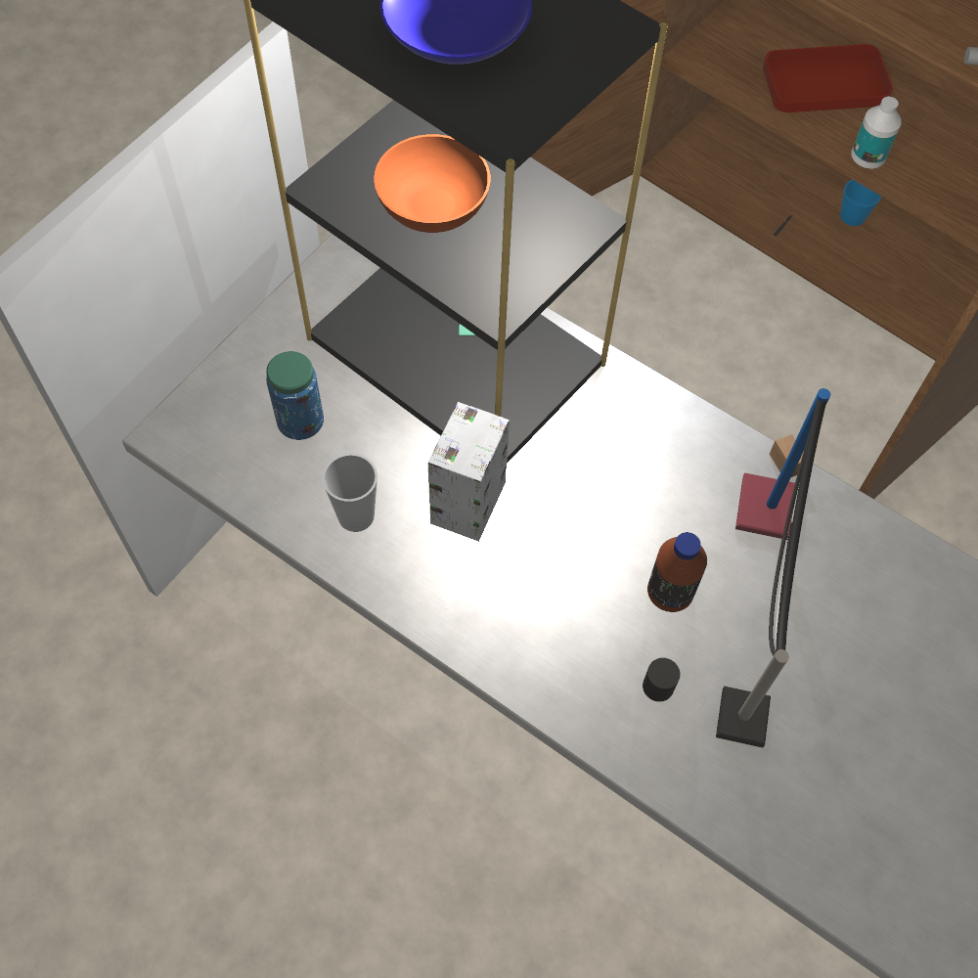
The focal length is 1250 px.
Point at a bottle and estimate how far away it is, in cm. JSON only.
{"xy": [677, 572], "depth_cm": 147.1}
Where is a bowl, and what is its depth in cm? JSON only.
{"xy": [456, 26], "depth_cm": 120.3}
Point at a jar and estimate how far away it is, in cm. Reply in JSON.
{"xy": [294, 395], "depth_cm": 156.9}
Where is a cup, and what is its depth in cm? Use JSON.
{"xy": [351, 484], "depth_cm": 158.9}
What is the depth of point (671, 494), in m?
1.638
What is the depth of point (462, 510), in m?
1.539
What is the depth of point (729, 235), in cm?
270.7
